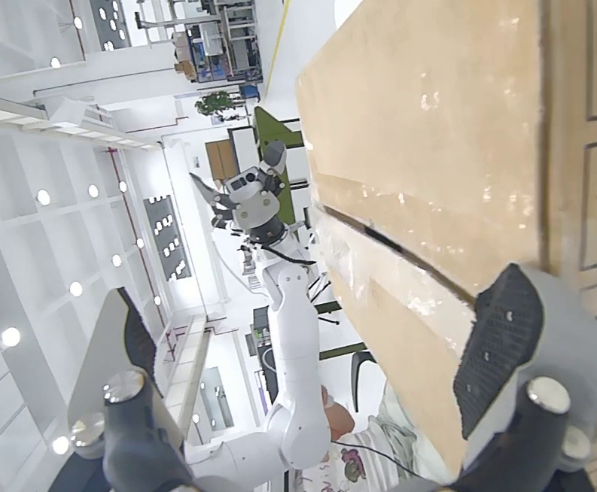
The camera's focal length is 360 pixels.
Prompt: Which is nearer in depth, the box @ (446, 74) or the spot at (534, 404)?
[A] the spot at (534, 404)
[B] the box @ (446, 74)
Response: A

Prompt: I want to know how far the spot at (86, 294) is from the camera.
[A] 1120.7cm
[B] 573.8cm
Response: B

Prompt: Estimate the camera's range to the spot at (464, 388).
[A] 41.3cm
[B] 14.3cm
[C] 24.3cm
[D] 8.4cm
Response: D

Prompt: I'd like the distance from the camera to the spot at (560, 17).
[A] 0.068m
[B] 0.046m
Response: A

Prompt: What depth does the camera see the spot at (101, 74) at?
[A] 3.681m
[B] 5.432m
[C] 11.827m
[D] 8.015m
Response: B

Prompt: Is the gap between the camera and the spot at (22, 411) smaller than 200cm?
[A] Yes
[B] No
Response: B

